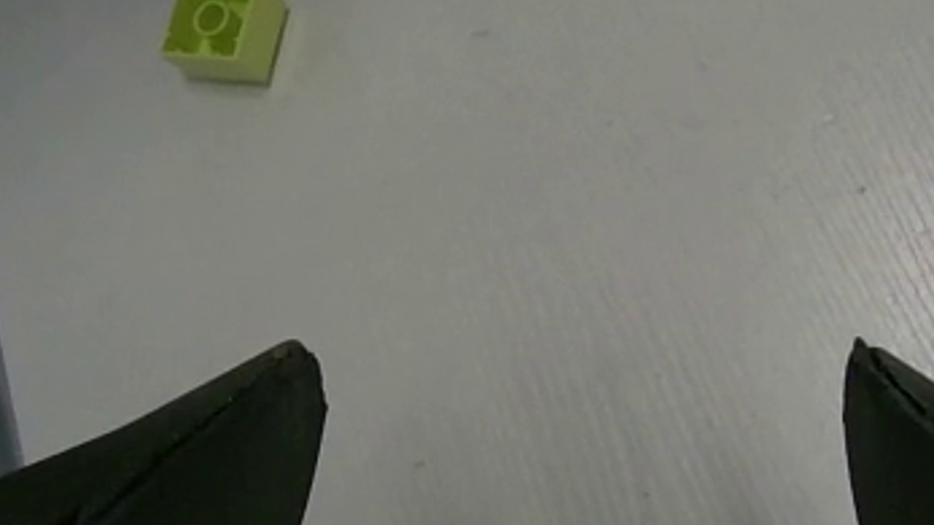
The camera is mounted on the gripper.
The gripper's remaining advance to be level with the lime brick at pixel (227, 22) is 206 mm.
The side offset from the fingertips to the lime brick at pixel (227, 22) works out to 131 mm to the left.
